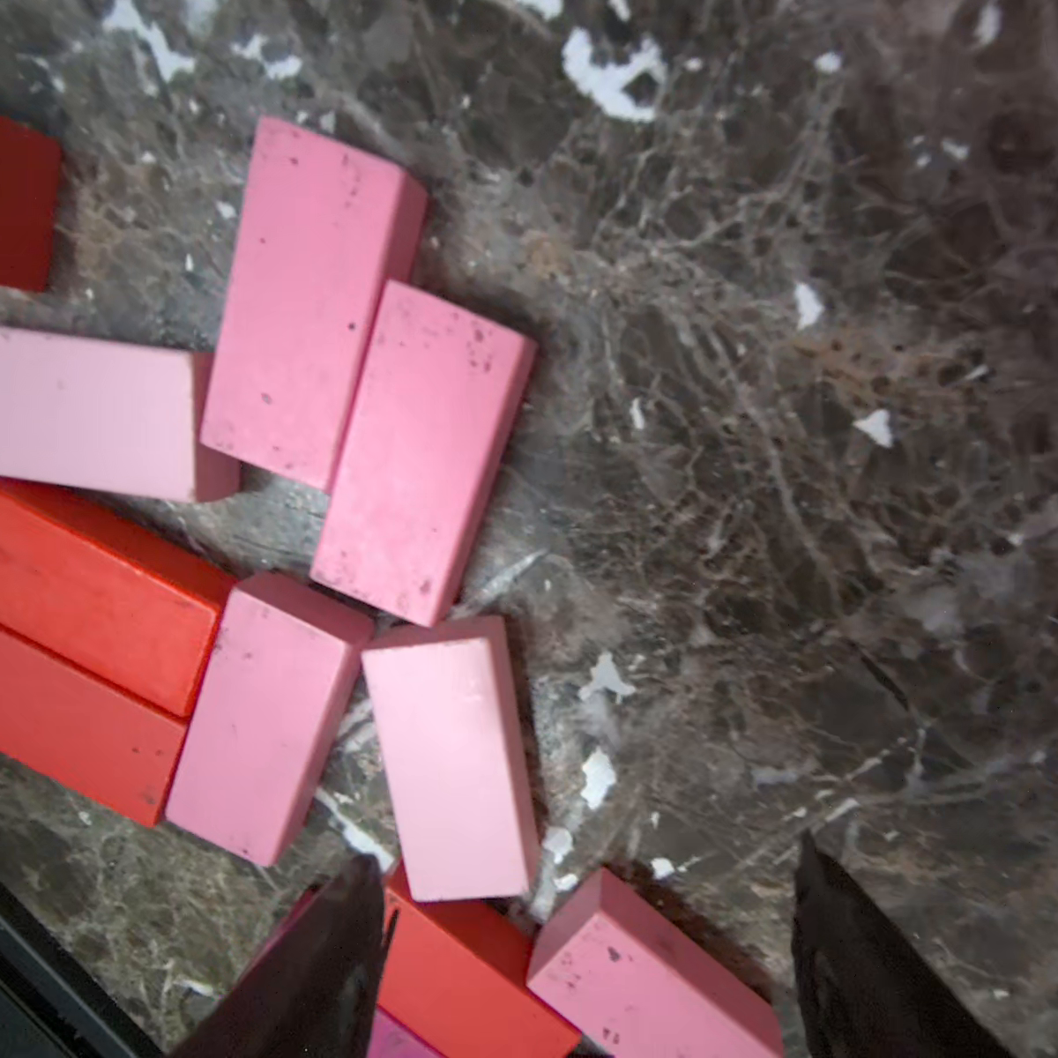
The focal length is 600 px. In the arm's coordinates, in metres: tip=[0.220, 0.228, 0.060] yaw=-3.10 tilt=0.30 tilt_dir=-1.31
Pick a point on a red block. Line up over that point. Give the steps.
Red block: pixel (470, 962)
Spot straight below the gripper: (602, 728)
Offset right in the image ≈ -0.030 m
Offset up in the image ≈ -0.053 m
Image right, in the arm's axes = (cos(yaw), sin(yaw)) = (cos(-3.10), sin(-3.10)) = (-0.999, -0.042)
Image up, in the arm's axes = (-sin(yaw), cos(yaw)) = (0.042, -0.999)
Move = offset right × image right + offset up × image up = -0.030 × (-0.999, -0.042) + (-0.053) × (0.042, -0.999) = (0.028, 0.054) m
Target = tip + move = (0.220, 0.228) + (0.028, 0.054) = (0.248, 0.282) m
Distance to move = √(0.028² + 0.054²) = 0.061 m
Lined up already (within 0.02 m)? 0.061 ≥ 0.02, so no
